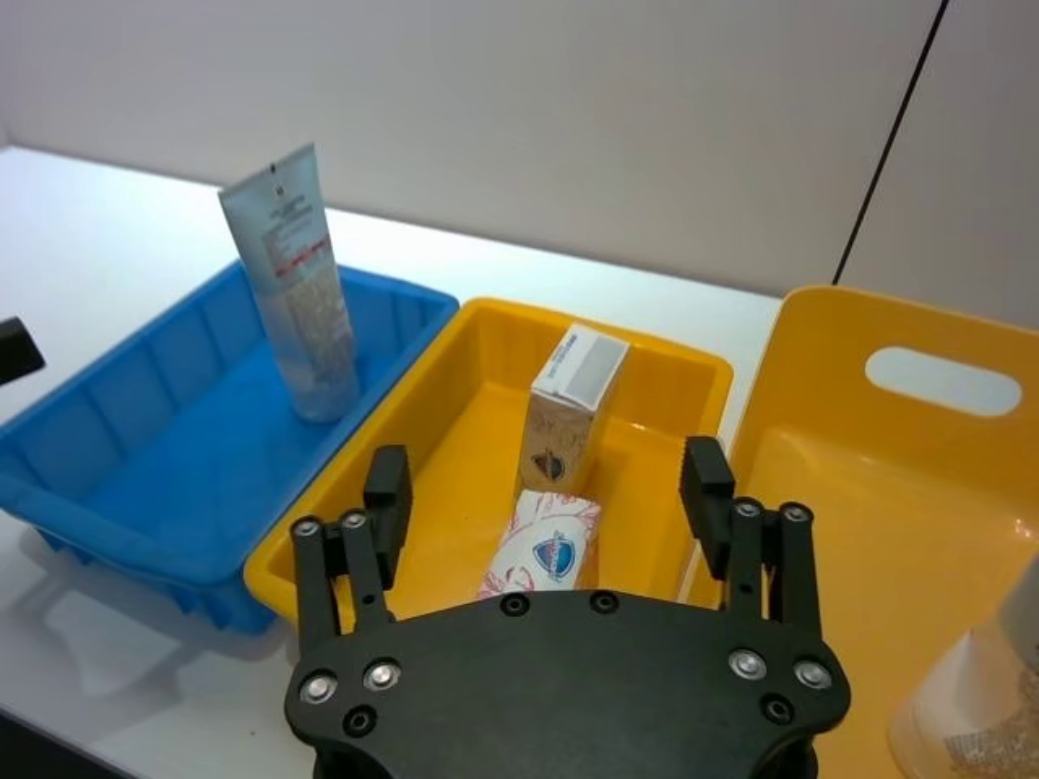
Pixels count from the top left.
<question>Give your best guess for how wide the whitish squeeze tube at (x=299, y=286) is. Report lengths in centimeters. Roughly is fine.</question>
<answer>I'd say 5 centimeters.</answer>
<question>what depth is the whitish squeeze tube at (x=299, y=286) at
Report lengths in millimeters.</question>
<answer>Depth: 350 millimeters.</answer>
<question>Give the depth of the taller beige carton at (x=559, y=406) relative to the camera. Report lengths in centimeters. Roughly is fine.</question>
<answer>32 centimeters or so.</answer>
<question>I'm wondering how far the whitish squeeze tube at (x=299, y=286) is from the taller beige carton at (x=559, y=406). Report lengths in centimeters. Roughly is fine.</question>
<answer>roughly 16 centimeters</answer>
